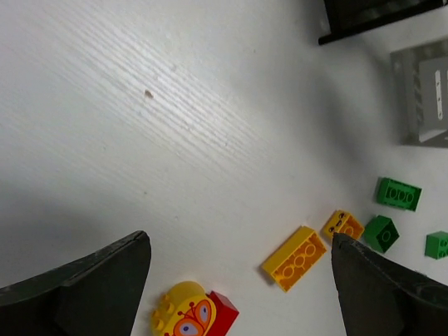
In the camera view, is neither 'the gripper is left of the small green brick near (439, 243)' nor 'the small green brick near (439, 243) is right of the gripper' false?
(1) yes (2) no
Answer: (1) yes
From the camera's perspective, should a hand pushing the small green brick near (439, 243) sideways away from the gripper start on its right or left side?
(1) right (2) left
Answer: (2) left
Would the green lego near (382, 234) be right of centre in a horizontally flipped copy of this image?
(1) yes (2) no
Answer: (2) no
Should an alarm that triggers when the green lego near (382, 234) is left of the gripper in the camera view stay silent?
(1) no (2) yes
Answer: (2) yes
